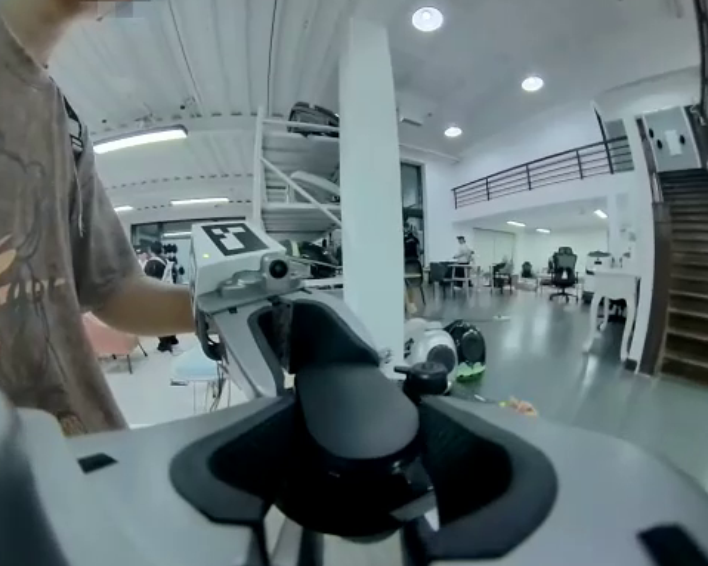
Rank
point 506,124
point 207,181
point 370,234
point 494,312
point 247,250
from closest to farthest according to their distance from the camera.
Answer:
point 247,250
point 370,234
point 494,312
point 207,181
point 506,124

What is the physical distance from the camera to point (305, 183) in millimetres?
1272

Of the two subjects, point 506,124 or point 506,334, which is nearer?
point 506,334

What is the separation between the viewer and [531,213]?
5.139 meters

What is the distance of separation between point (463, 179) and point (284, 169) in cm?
717.2

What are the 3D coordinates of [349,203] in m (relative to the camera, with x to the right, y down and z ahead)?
(-0.022, -0.392, 1.059)

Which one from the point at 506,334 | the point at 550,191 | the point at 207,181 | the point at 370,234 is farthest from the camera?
the point at 550,191

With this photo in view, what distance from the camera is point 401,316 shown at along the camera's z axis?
1105mm

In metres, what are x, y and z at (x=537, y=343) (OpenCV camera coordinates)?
(1.871, 0.614, 1.848)

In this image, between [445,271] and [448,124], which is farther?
[448,124]

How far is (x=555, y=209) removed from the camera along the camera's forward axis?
451.3cm

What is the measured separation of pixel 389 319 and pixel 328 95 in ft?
6.571

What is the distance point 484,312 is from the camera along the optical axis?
333.9cm

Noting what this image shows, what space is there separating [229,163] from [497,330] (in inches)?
186.67

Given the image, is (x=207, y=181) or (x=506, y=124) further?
(x=506, y=124)

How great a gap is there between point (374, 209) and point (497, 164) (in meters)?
6.908

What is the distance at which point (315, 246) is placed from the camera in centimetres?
130.9

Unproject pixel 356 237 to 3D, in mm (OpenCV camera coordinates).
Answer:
(14, -215, 1028)

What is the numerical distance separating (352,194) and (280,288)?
3.080ft

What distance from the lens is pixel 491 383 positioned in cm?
131.0

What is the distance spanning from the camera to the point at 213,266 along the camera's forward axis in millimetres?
159

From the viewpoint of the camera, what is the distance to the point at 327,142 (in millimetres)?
1215

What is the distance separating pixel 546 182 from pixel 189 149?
24.693ft
